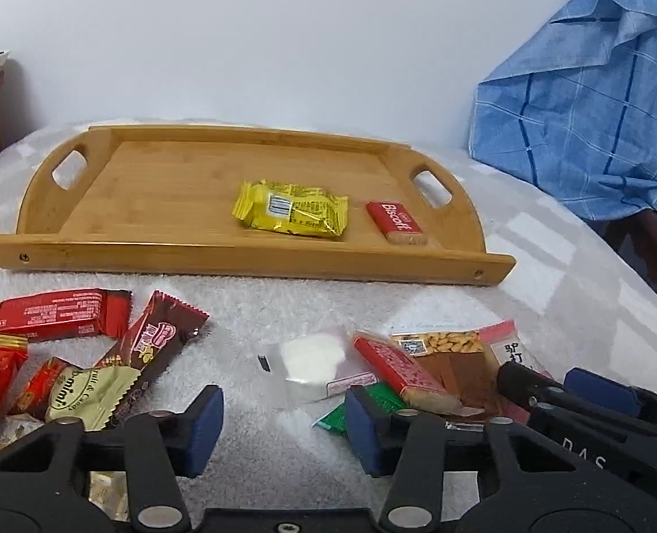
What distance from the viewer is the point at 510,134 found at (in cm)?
70.4

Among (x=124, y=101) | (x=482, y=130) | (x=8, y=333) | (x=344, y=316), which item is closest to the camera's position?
(x=8, y=333)

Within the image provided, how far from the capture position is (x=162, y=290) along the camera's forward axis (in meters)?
0.254

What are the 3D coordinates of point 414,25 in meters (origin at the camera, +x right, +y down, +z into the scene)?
(0.154, -0.409, 0.633)

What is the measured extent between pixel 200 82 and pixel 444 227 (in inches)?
19.01

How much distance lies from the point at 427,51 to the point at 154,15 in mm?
455

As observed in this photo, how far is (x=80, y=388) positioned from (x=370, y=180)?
346mm

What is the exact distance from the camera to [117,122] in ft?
1.884

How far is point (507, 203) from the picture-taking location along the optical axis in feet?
1.659

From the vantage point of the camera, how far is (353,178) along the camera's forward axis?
431 mm

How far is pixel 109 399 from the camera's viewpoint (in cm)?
15.7

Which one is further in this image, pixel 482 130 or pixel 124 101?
pixel 482 130

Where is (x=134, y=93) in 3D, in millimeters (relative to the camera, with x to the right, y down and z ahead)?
(-309, -288, 604)

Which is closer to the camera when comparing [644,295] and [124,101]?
[644,295]

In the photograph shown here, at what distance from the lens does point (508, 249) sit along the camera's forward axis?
390mm

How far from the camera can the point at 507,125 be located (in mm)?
714

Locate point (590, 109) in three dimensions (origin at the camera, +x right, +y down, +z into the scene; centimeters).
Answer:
(52.0, -31.1, 68.2)

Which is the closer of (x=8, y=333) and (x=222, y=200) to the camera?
(x=8, y=333)

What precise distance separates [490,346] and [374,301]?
83 mm

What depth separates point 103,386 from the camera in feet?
0.527

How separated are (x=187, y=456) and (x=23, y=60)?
2.418 feet

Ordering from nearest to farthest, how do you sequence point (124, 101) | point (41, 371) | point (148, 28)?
point (41, 371) → point (148, 28) → point (124, 101)

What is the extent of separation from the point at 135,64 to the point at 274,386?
23.56 inches
